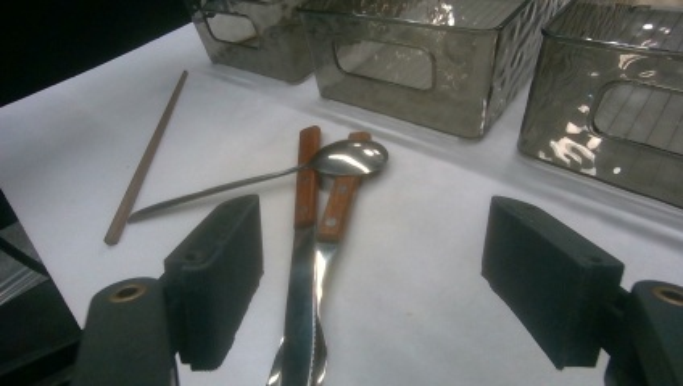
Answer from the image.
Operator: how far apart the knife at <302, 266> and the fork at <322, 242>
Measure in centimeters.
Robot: 1.8 cm.
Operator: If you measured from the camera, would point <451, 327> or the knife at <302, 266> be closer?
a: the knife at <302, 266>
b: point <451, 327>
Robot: b: point <451, 327>
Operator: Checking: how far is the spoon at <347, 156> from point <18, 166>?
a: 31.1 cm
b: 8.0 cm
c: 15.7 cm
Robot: a: 31.1 cm
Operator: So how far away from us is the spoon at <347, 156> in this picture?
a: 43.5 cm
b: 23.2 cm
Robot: b: 23.2 cm
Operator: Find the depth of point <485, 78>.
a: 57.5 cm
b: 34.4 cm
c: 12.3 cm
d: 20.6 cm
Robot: d: 20.6 cm
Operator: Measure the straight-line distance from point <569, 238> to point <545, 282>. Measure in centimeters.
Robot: 1.1 cm.
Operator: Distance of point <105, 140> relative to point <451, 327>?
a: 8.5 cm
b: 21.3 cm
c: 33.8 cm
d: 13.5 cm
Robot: c: 33.8 cm
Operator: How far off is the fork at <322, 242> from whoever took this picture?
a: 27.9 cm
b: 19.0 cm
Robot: b: 19.0 cm
